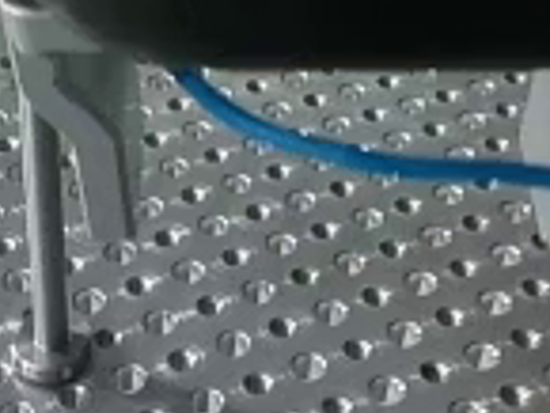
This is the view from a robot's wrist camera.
> please estimate depth for pixel (464, 217)
No need to be exact. Tell me briefly.
34 cm.
> What is the distance between pixel (278, 384) and pixel (464, 217), measured point to point? No need to be exact. Tell me briefly.
About 8 cm, straight-line.
> What's the z-distance of pixel (240, 206) from the camera? No need to be exact. Tell me briefly.
Approximately 33 cm.
> whats closer to the camera pixel (278, 384) or pixel (309, 221)
Tell me briefly.
Pixel (278, 384) is in front.
